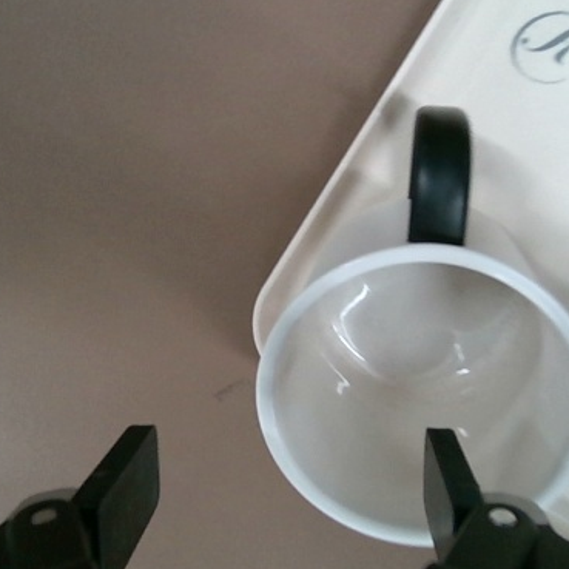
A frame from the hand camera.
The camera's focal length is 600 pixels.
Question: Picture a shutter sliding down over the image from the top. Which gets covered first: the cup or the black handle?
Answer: The black handle.

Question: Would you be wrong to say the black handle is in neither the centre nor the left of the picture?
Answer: No.

